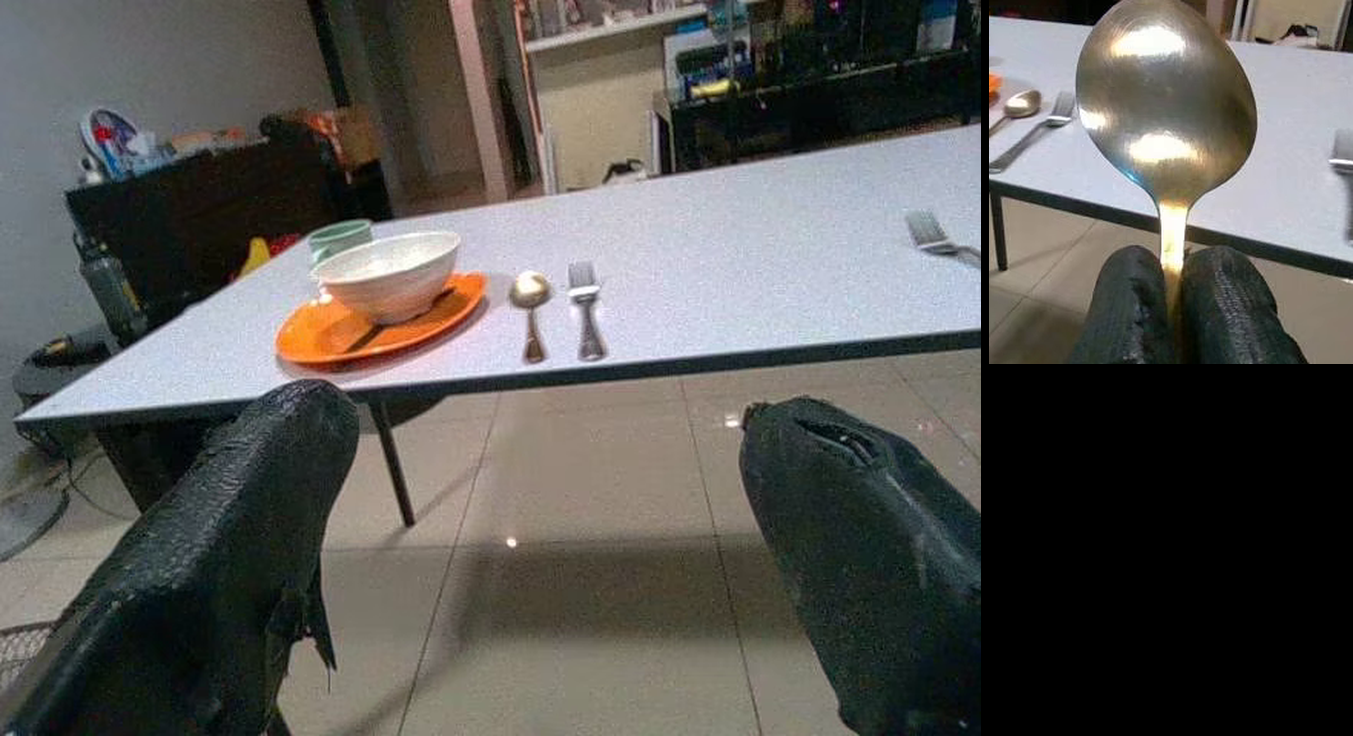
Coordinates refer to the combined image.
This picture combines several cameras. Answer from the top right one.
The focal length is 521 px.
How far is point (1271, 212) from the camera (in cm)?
39.3
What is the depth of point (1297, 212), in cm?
39.3
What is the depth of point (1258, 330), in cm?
7.0
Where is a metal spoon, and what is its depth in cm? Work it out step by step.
Position in the image: (1166, 114)
Endpoints: (1131, 179), (1256, 124)
Size in the image = √((1256 − 1131)² + (179 − 124)²) = 137 px
True size ≈ 3.3 cm
Distance from the camera = focal length × true size ÷ size in the image = 521 × 3.3 ÷ 137 = 12.5 cm
